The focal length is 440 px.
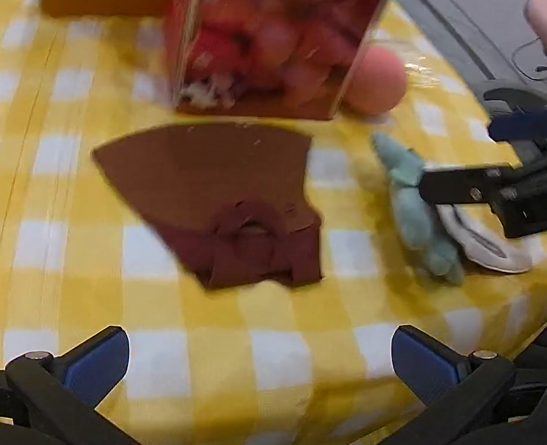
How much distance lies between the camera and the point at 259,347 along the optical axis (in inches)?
7.62

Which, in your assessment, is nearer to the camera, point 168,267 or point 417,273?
point 168,267

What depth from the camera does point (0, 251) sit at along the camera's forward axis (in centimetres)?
18.3

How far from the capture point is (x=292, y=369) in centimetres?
19.2

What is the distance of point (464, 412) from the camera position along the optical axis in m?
0.070

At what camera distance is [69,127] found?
23.8 cm

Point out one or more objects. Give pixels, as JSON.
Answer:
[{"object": "red-lidded clear box", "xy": [275, 10]}]

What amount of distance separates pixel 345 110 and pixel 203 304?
186 mm

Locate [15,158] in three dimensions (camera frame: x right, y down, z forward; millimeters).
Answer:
(-145, -36, 216)

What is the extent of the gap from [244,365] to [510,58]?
1680 mm

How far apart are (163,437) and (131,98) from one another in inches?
7.91

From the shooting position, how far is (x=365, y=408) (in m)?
0.203

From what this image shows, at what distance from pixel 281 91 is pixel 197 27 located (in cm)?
7.3

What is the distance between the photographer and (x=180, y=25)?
0.762 feet

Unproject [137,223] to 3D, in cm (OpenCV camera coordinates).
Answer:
(-6.9, 0.1, 21.6)

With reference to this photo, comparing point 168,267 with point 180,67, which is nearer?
point 168,267

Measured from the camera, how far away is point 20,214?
19.8 cm

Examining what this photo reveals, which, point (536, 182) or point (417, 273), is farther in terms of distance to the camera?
point (417, 273)
